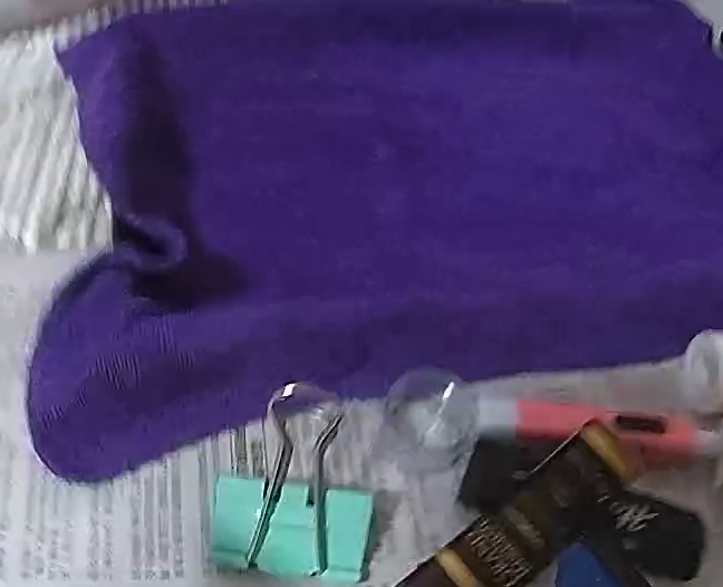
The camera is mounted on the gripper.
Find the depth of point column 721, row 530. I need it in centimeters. It's about 19.5 cm away.
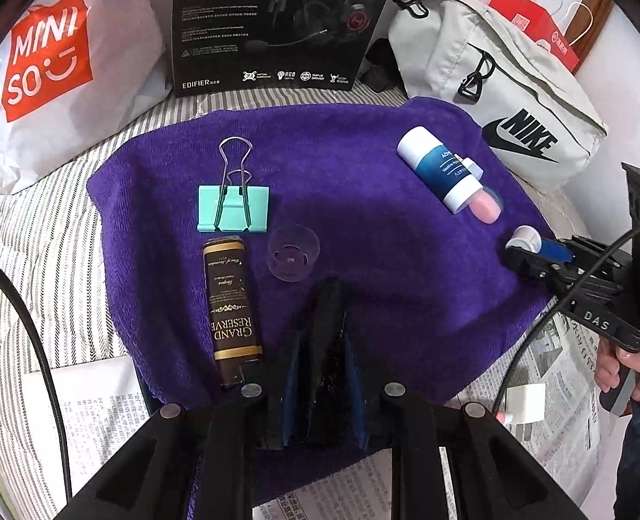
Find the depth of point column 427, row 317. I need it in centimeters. It's about 15.2 cm away.
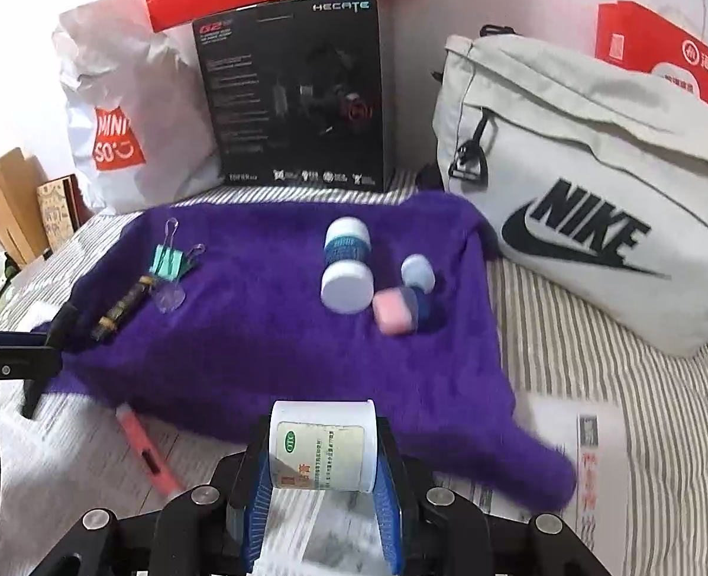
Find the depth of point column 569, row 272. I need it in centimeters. It's about 26.0 cm away.
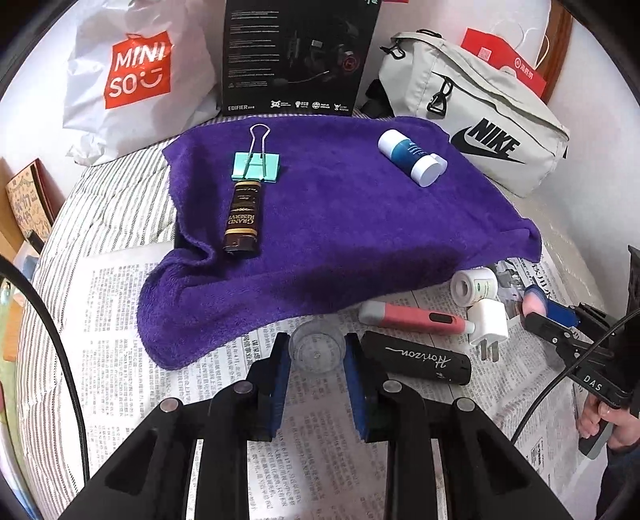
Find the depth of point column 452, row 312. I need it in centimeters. It's about 16.9 cm away.
